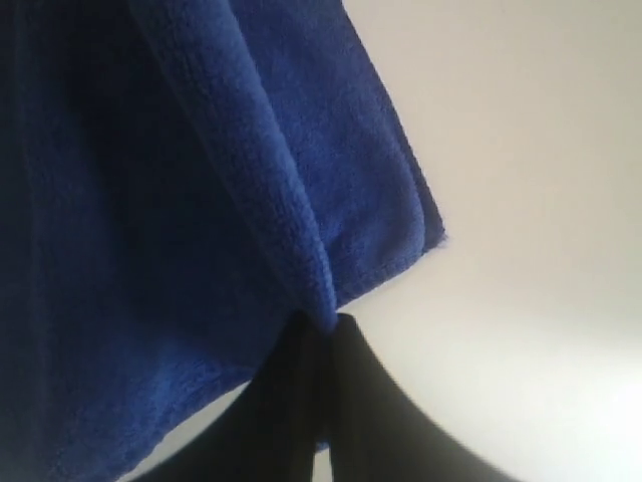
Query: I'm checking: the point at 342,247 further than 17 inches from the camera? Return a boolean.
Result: False
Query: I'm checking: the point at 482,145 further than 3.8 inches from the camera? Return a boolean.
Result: True
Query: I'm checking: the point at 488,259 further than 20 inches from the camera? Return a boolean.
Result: False
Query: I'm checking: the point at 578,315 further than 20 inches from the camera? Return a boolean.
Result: False
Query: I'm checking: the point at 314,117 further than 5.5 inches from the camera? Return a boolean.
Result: True
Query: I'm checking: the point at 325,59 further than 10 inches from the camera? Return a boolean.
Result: False
